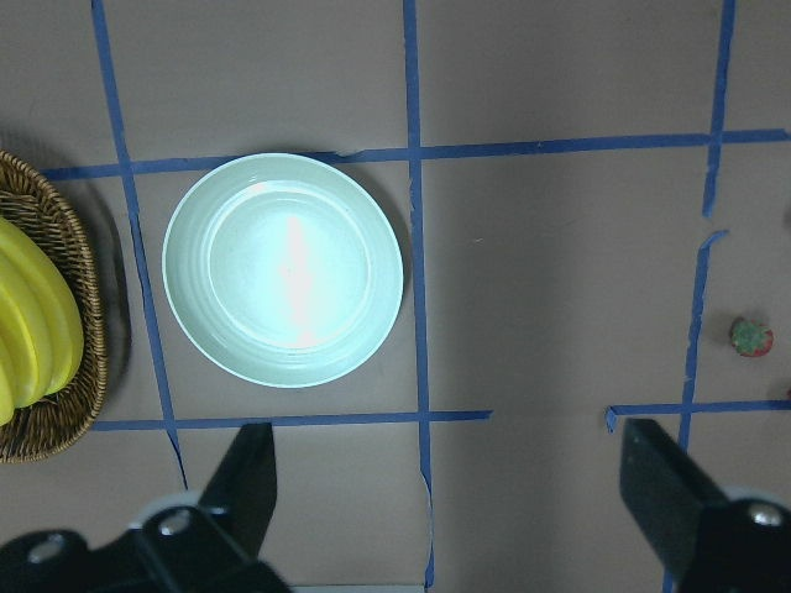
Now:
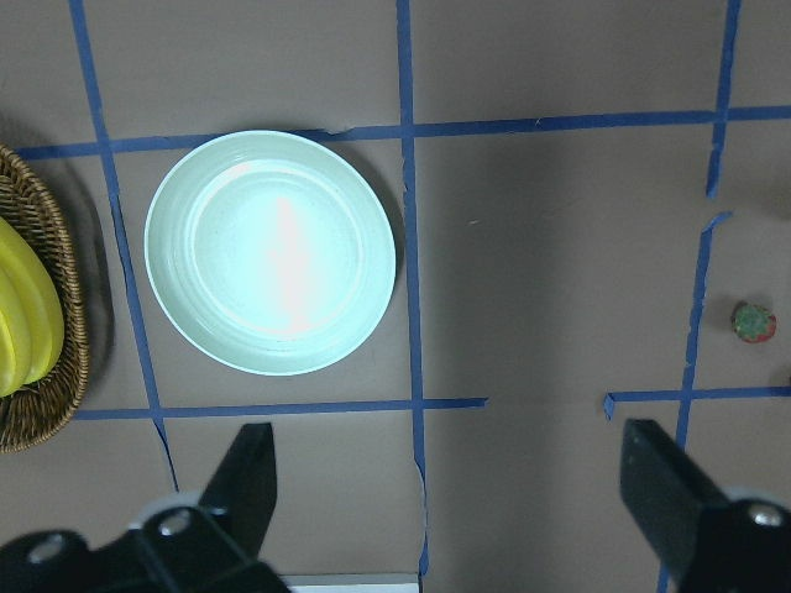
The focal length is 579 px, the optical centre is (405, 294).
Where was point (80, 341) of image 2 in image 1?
[99, 354]
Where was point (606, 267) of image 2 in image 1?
[606, 283]
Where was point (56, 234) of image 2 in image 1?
[78, 251]
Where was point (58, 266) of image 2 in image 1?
[80, 281]
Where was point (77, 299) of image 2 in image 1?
[97, 313]
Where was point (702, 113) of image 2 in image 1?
[698, 135]
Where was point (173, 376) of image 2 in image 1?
[187, 388]
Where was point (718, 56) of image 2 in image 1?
[712, 82]
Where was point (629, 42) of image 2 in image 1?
[627, 69]
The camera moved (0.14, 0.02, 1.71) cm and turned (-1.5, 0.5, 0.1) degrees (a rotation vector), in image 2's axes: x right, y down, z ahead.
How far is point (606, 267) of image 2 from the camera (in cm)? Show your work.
Match in image 1: (606, 283)
Lens distortion: small
With the camera's turn undone = (606, 283) rotated by (1.5, -0.5, -0.1) degrees = (600, 268)
Parallax in x = 600 − 606 = -6 px, too small to triangulate
Depth ≈ 47.6 cm
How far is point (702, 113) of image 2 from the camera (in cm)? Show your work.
Match in image 1: (698, 135)
Lens distortion: small
With the camera's turn undone = (698, 135) rotated by (1.5, -0.5, -0.1) degrees = (694, 119)
Parallax in x = 694 − 702 = -8 px, too small to triangulate
Depth ≈ 43.7 cm
